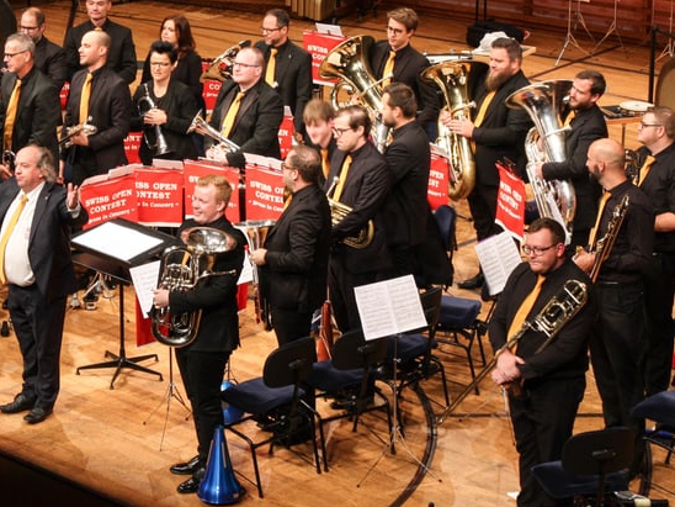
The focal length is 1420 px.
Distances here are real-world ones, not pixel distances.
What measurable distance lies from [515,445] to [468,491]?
1.12ft

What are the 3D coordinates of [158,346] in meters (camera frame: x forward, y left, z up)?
(8.74, 1.11, -0.57)

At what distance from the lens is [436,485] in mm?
7164

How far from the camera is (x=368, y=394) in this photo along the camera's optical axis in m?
7.81

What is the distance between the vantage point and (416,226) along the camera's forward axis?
27.1 ft

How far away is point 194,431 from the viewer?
767cm

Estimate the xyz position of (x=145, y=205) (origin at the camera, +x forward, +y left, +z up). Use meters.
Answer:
(8.73, 1.19, 0.30)

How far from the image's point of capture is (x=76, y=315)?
917 centimetres

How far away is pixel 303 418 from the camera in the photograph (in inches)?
296

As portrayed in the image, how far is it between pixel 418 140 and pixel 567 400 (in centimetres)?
214

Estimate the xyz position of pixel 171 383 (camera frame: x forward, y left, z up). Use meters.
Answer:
(7.92, 0.93, -0.73)

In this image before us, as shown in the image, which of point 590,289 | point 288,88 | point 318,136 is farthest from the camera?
point 288,88

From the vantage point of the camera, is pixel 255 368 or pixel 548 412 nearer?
pixel 548 412

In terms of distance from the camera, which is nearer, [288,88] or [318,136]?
[318,136]

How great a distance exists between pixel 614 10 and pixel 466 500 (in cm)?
1079

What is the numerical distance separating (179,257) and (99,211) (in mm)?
1763

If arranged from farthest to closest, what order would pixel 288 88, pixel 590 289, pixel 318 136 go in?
pixel 288 88
pixel 318 136
pixel 590 289

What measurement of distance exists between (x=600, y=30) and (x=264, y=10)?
161 inches

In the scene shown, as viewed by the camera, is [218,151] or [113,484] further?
[218,151]

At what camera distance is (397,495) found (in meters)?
7.05

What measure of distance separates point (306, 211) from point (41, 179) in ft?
4.74

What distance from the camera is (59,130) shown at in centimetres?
919

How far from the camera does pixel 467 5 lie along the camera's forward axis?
58.7 ft
